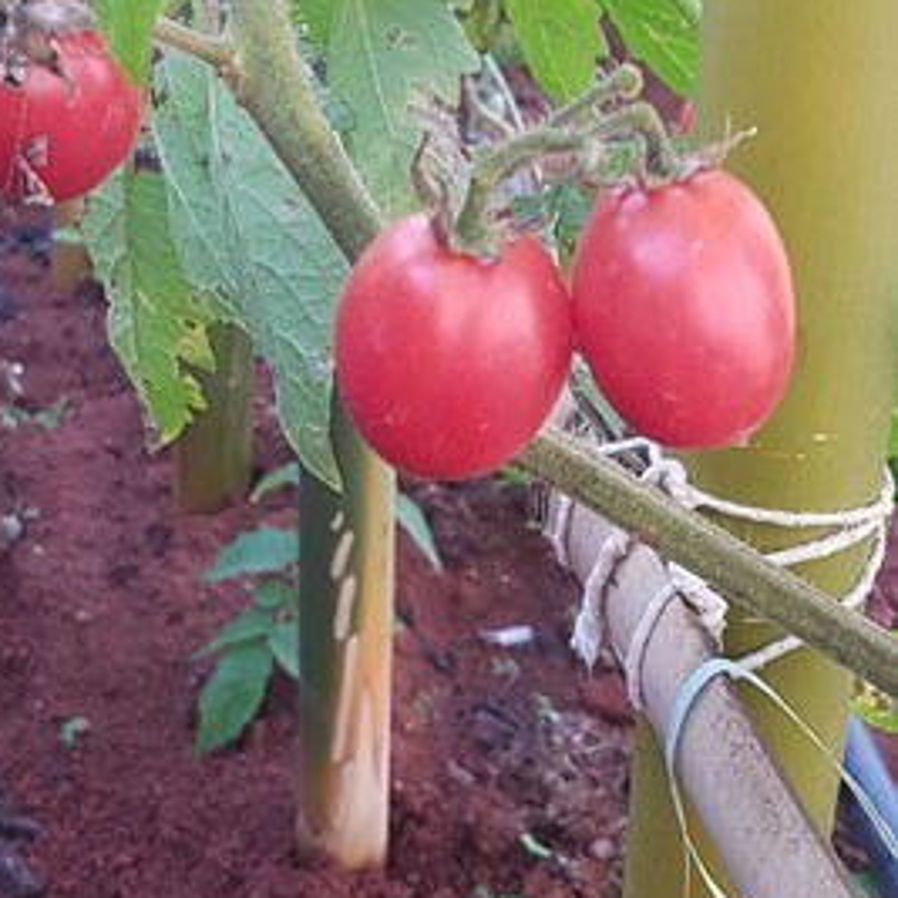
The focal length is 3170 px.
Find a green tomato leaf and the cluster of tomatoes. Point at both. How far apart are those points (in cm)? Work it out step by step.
Green tomato leaf: at (253, 247), depth: about 76.2 cm
Cluster of tomatoes: at (526, 327), depth: about 62.2 cm
Gap in the image plane: about 6.0 cm
Depth gap = 76.2 - 62.2 = 14.0 cm
Straight-line distance = sqrt(gap in the image plane^2 + depth gap^2) = sqrt(6.0^2 + 14.0^2) = 15.2 cm
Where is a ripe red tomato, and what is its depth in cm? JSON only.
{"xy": [684, 307], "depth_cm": 61.0}
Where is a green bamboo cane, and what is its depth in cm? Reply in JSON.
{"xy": [348, 657], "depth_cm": 112.4}
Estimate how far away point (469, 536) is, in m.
1.428
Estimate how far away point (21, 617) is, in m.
1.352
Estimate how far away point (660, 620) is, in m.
0.756
